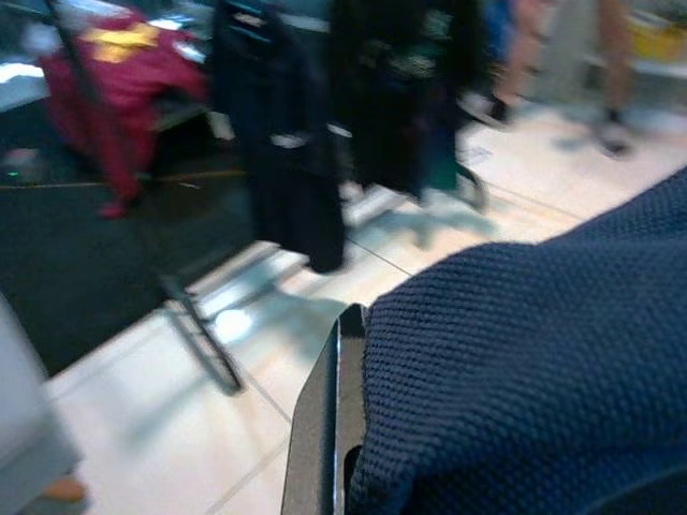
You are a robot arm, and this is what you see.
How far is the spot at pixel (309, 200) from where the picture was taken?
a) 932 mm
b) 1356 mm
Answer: a)
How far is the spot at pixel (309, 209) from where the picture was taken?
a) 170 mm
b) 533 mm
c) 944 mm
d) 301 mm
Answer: c)
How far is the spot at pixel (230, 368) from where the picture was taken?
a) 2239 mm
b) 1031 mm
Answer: b)
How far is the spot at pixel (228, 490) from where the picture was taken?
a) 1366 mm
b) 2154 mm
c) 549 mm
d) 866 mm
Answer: d)
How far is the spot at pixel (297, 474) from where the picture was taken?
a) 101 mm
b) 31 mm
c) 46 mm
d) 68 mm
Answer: d)
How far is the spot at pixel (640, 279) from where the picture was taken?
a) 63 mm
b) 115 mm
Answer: a)
